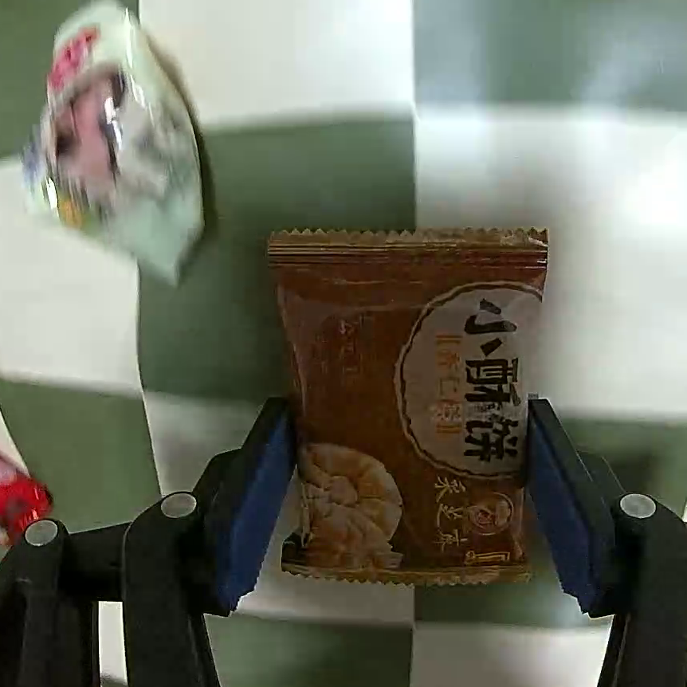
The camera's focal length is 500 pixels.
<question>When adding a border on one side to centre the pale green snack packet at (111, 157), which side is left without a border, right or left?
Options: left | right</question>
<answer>right</answer>
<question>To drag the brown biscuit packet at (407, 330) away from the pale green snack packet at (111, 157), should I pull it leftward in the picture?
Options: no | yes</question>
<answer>no</answer>
